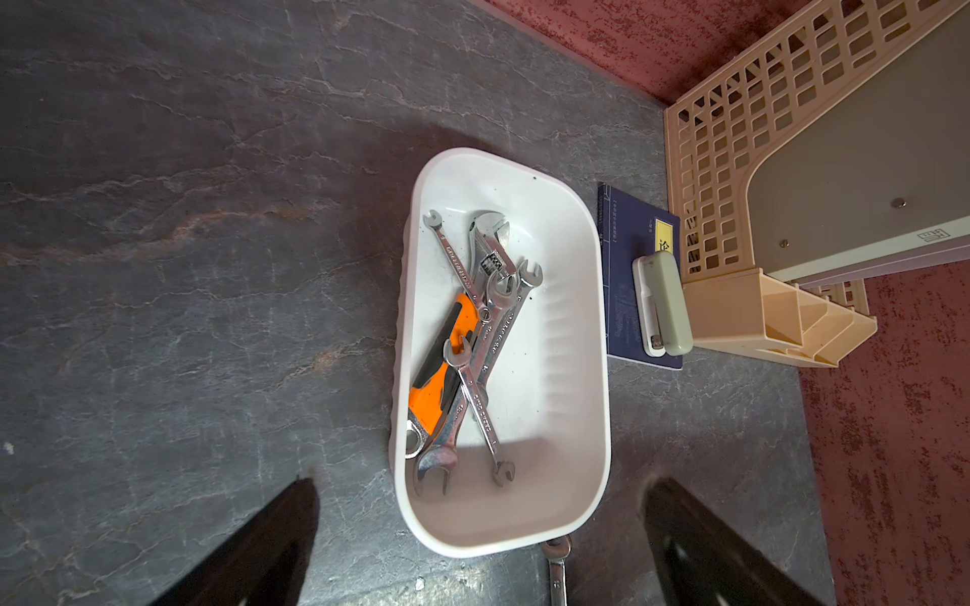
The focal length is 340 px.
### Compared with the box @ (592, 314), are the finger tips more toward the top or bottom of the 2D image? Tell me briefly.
The finger tips are closer to the bottom edge than the box @ (592, 314).

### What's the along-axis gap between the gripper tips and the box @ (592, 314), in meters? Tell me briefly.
0.186 meters along the approach axis.

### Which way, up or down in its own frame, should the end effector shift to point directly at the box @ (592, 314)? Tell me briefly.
It's down.

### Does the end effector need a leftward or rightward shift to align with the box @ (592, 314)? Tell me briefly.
The box @ (592, 314)? right.

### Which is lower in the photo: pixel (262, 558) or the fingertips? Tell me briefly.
In the photo, pixel (262, 558) appears lower than the fingertips.

